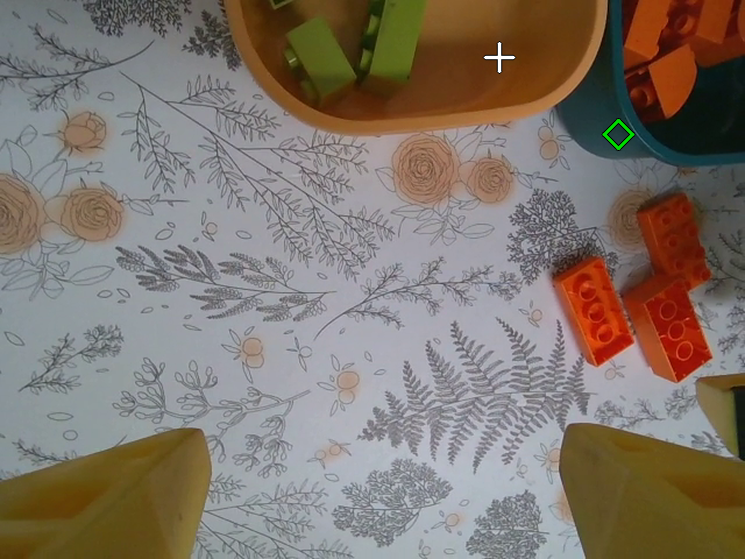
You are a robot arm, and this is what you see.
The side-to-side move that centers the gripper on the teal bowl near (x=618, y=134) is 119 mm to the right.
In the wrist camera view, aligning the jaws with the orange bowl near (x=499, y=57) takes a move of 67 mm to the right and 74 mm up.
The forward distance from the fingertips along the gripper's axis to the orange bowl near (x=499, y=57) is 214 mm.
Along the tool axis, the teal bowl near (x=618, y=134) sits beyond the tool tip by 165 mm.
